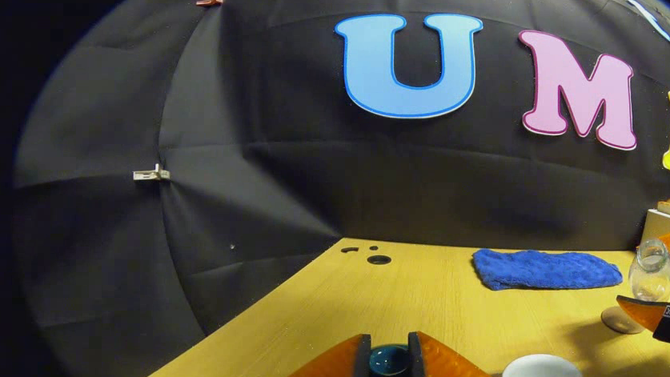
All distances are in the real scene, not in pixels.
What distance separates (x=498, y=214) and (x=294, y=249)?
551 millimetres

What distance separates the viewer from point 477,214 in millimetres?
519

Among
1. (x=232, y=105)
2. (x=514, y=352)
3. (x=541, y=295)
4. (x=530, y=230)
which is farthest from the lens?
(x=232, y=105)

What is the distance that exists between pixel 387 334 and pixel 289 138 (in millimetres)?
543

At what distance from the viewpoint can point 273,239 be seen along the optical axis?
2.275 ft

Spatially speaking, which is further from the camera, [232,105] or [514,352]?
[232,105]

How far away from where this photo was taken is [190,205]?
599mm

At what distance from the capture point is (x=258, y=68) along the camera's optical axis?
1.996 ft

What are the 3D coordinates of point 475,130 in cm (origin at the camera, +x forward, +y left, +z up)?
(47.0, -28.9, 14.9)

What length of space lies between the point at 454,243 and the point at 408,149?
0.954ft

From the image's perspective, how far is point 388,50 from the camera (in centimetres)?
48.2

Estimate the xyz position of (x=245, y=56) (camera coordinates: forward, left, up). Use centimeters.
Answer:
(61.0, 27.8, 43.5)

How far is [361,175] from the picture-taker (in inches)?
23.68

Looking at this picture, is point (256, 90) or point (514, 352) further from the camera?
point (256, 90)

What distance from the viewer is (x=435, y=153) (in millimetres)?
519

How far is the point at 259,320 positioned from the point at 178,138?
547 millimetres

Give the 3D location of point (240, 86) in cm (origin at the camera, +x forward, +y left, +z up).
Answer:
(64.0, 28.1, 33.1)

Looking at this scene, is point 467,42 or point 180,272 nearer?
point 467,42

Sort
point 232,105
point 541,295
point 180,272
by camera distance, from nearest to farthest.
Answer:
1. point 541,295
2. point 180,272
3. point 232,105

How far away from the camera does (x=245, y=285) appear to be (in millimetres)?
670

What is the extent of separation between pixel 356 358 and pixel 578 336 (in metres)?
0.34

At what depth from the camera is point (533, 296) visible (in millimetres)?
298

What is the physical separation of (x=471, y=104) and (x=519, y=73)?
0.15 metres
